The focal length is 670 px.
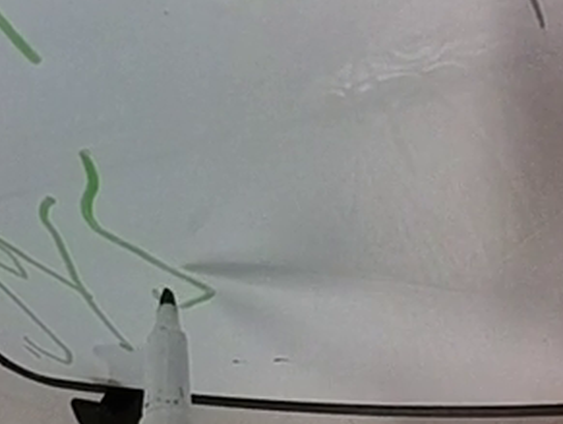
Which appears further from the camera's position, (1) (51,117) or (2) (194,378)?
(2) (194,378)

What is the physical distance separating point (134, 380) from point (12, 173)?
98mm

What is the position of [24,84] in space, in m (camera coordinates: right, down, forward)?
(-0.047, -0.023, 0.114)

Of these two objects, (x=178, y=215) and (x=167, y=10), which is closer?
(x=167, y=10)

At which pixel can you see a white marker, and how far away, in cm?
(169, 423), 10.5 cm

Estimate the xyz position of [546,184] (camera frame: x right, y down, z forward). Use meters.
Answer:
(0.045, -0.004, 0.108)

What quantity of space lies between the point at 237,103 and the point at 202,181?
22mm

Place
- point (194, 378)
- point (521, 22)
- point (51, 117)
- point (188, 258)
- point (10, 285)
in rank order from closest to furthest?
1. point (521, 22)
2. point (51, 117)
3. point (188, 258)
4. point (10, 285)
5. point (194, 378)

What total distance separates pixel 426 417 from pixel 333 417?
3.2 cm

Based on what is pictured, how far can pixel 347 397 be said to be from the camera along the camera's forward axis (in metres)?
0.186

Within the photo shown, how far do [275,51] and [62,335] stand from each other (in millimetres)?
134

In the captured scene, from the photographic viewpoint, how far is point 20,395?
0.260 meters

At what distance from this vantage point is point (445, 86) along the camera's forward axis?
3.82 inches

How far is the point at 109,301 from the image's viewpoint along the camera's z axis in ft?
0.561

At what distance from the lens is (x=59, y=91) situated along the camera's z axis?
0.114 metres

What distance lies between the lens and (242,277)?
5.83 inches

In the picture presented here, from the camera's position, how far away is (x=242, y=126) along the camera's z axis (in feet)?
0.367

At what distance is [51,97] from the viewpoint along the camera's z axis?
11.6cm
